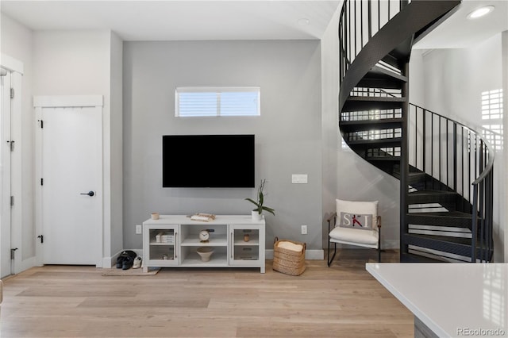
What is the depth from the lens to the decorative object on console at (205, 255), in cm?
312.3
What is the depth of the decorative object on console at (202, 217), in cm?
316.6
